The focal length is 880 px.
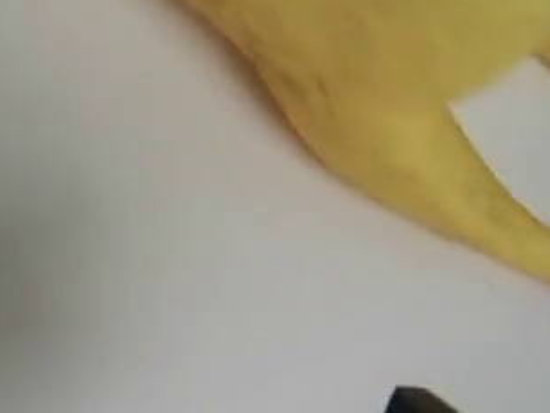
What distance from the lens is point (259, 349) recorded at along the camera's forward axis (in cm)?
21.1

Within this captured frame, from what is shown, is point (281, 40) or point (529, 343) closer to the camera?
point (281, 40)

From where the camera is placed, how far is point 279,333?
0.214 meters

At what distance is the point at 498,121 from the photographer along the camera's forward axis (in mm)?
257

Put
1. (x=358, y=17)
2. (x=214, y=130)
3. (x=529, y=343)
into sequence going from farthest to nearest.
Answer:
(x=529, y=343)
(x=214, y=130)
(x=358, y=17)

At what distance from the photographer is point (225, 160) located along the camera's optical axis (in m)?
0.214

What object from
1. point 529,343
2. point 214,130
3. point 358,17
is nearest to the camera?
point 358,17

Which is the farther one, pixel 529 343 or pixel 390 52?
pixel 529 343

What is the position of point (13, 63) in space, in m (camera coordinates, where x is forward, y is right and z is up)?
(0.193, -0.058, 0.032)

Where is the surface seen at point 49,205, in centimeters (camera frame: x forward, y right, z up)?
(19.2, -5.0, 0.0)

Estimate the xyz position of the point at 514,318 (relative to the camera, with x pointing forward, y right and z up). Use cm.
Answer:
(24.9, 6.4, -3.1)

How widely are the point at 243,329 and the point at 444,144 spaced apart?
0.063 m

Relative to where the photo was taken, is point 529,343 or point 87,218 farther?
point 529,343

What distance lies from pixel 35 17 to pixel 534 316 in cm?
15.4

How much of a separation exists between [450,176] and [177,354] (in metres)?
0.076

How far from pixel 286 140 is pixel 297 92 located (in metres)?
0.024

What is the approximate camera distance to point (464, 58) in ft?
0.626

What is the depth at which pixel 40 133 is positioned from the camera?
0.193m

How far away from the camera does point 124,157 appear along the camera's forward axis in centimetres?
20.2

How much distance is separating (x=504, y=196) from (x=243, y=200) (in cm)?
6.5

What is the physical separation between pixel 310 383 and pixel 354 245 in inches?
1.47

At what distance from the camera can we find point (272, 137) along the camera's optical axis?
8.73 inches

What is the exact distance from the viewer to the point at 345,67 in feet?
0.630
